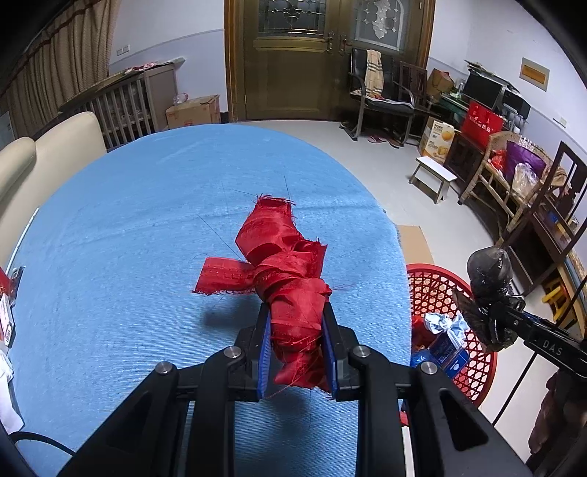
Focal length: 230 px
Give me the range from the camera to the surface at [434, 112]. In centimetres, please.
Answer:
177.7 centimetres.
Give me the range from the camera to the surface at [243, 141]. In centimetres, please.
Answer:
43.7 centimetres.
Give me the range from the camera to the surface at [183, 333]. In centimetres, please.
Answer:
18.0 centimetres.
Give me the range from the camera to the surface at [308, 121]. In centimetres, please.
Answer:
223.1 centimetres.
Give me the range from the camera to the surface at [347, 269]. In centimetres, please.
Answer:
23.2 centimetres.
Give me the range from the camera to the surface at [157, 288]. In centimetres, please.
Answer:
20.8 centimetres.
